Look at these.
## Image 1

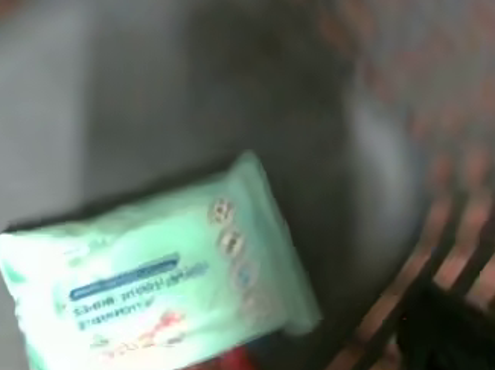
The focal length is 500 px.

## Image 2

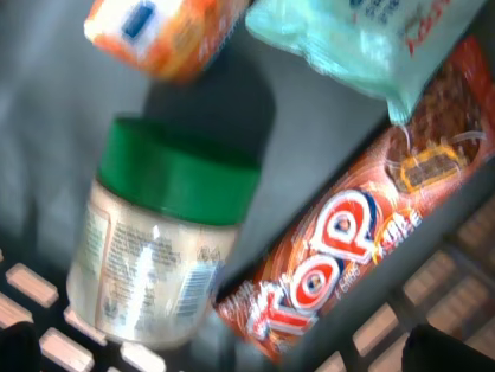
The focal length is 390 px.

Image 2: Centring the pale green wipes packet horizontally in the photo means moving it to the left.
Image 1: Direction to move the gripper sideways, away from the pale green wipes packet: right.
